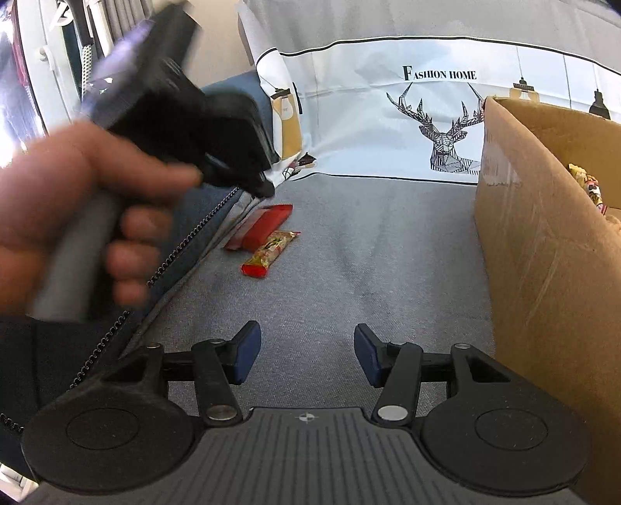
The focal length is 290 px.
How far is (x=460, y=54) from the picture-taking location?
342 mm

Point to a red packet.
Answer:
(267, 225)

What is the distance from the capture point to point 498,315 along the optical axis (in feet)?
0.569

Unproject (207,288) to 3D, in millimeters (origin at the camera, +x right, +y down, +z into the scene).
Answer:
(-95, 26, 262)

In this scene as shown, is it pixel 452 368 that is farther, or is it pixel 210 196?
pixel 210 196

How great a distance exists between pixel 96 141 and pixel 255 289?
18.5 centimetres

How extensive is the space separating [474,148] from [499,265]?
291 mm

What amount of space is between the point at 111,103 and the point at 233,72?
0.736 meters

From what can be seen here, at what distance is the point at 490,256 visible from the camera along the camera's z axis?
0.211 metres

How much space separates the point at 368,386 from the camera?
169 millimetres

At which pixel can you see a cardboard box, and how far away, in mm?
[544,248], 107 mm

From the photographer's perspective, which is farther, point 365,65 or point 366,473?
point 365,65

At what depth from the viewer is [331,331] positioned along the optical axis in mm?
205

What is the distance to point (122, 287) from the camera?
0.116 m

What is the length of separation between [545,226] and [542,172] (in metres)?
0.027

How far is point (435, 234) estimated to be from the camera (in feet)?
0.867

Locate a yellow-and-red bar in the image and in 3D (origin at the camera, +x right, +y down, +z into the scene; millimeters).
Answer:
[272, 251], at (-34, -9, 277)

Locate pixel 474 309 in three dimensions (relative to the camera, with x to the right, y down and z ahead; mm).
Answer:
(127, 37, 194)

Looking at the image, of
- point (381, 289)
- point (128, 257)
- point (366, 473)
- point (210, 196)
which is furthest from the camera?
point (210, 196)

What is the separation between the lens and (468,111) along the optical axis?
373 mm
